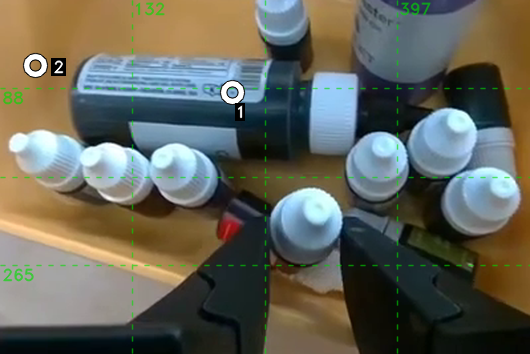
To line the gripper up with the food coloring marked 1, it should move two centimetres left and three centimetres up.
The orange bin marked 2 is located thirteen centimetres from the end effector's fingertips.
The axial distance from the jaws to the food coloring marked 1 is four centimetres.
